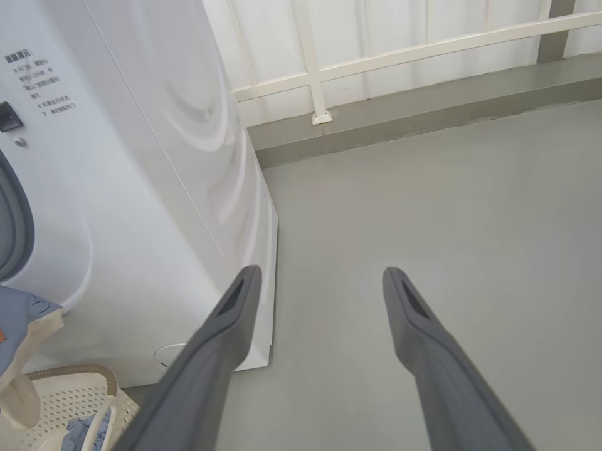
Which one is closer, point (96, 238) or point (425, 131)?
point (96, 238)

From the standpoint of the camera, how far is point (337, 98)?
1.128m

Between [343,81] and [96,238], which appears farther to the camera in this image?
[343,81]

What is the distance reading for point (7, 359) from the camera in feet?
0.955

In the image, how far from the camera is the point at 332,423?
42.8 cm

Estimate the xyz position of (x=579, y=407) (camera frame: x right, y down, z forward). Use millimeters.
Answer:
(347, 228, 354)

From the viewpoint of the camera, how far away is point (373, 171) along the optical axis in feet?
2.910

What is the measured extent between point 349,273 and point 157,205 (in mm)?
422

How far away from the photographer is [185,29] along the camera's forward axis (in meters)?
0.420

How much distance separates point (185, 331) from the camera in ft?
1.405

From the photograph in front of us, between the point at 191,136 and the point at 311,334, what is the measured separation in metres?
0.376

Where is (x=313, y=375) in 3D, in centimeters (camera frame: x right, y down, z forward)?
(2.2, 23.8, 48.7)

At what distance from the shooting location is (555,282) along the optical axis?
48.7 centimetres

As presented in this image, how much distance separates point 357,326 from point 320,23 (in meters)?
0.891

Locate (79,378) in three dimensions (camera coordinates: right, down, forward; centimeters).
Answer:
(-32.8, 22.8, 45.8)

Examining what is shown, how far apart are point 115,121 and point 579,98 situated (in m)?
1.266

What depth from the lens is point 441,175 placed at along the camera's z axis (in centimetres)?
79.0

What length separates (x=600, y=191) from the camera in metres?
0.606

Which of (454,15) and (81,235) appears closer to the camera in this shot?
(81,235)

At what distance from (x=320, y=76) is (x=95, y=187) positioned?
2.794ft

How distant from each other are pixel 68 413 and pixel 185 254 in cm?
41.9

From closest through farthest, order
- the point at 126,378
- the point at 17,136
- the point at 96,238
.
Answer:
1. the point at 17,136
2. the point at 96,238
3. the point at 126,378

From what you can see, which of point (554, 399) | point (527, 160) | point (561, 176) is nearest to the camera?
point (554, 399)
